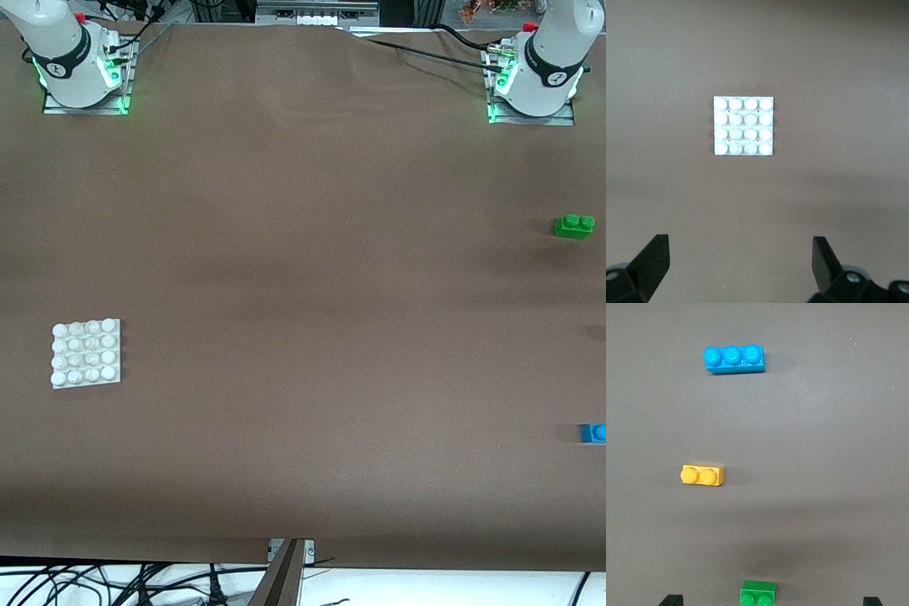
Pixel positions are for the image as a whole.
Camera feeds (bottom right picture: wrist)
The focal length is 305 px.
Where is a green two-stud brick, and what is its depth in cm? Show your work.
Pixel: (758, 593)
Edges: (740, 594), (775, 596)
Apparent size = sqrt((775 - 740)^2 + (596 - 594)^2) = 35 px
Actual size: about 6.5 cm
Depth = focal length * actual size / apparent size = 305 * 6.5 / 35 = 56.6 cm
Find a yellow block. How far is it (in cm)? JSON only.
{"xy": [701, 475], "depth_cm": 51.2}
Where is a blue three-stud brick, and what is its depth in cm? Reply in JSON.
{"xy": [734, 358], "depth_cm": 48.1}
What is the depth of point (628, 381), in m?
0.53
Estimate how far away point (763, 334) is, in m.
0.52
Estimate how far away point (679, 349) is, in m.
0.52
